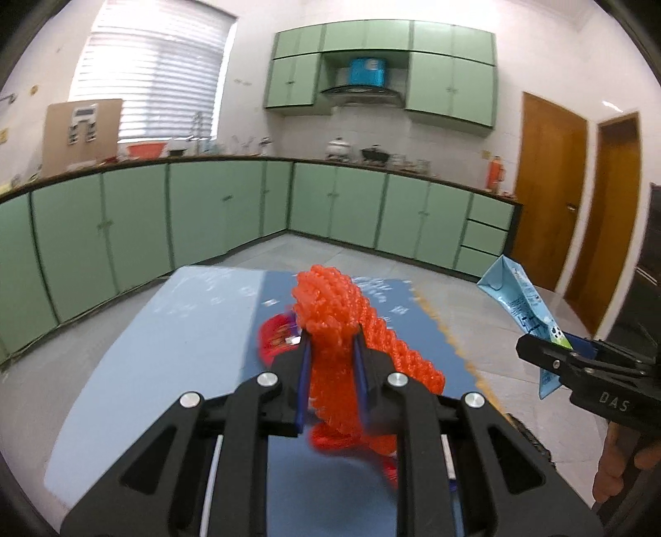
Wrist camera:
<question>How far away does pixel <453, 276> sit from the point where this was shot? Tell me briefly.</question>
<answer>About 2.05 m from the camera.</answer>
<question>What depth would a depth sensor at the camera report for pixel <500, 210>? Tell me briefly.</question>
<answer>Around 1.69 m.</answer>
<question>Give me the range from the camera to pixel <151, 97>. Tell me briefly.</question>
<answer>1.20 m, roughly.</answer>
